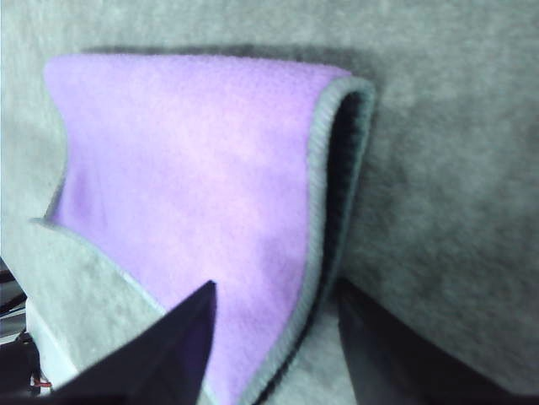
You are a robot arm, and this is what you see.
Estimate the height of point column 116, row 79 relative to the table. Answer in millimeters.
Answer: 19 mm.
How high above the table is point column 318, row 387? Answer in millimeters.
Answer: 0 mm.
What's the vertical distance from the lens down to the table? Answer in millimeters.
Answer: 100 mm.
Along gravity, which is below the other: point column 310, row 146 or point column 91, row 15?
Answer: Point column 91, row 15.
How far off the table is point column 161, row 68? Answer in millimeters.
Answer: 17 mm.
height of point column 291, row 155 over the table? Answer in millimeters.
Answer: 18 mm.
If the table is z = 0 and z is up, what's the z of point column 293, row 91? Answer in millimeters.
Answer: 19 mm.
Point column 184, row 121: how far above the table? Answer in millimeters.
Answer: 16 mm.
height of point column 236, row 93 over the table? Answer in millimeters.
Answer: 19 mm.
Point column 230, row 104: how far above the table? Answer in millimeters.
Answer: 19 mm.
